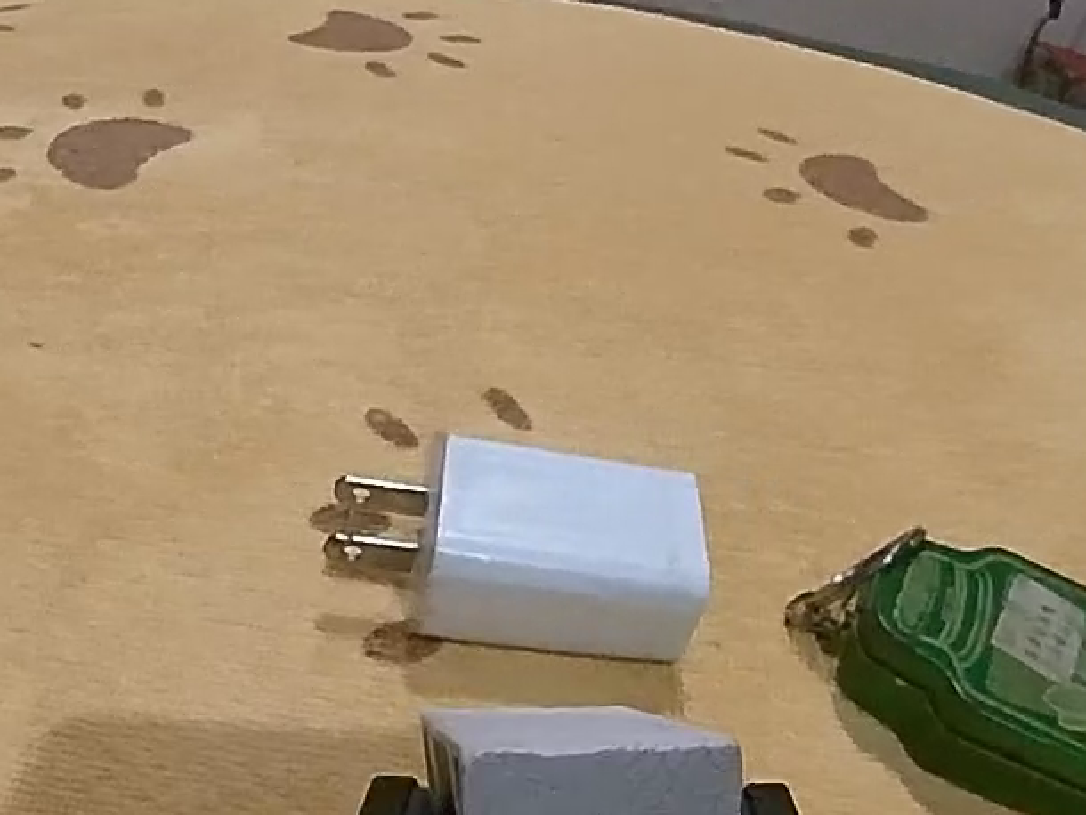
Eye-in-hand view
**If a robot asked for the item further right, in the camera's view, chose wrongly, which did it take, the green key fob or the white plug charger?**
the white plug charger

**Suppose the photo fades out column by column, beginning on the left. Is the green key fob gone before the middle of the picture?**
no

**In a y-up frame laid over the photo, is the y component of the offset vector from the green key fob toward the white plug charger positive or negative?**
positive

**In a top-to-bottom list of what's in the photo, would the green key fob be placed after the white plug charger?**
yes

